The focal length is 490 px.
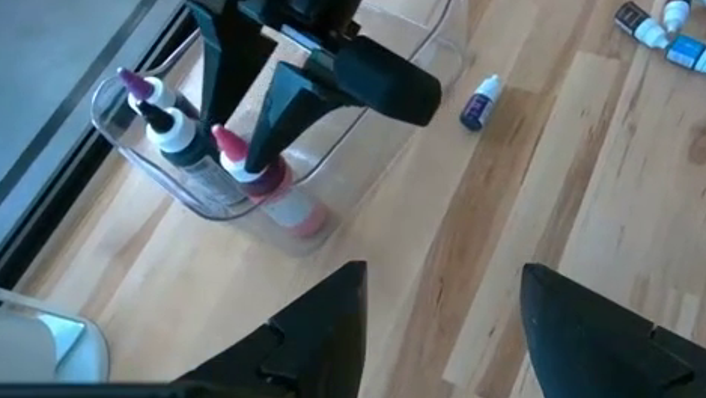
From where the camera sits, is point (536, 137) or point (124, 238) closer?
point (536, 137)

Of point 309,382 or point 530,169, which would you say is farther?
point 530,169

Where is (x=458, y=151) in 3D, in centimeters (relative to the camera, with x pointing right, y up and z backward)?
(8.3, 3.7, -37.7)

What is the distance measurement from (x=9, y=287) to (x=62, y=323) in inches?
3.99

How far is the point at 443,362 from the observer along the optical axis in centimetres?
31.6

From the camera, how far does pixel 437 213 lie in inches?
14.21

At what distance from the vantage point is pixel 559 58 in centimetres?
38.4

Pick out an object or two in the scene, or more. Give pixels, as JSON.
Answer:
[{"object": "clear tray", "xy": [420, 39]}]

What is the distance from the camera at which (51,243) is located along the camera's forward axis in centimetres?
45.6

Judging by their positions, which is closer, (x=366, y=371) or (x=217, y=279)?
(x=366, y=371)

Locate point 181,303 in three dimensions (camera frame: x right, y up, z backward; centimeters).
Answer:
(-13.1, -8.1, -39.2)

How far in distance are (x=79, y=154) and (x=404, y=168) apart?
308 mm

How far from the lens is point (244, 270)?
1.274ft

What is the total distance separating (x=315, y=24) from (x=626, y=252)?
0.24 metres

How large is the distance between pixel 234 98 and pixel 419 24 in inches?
8.16

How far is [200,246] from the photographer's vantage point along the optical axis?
409 millimetres

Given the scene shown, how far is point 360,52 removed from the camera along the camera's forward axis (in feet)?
0.76

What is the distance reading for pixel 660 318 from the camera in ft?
0.94
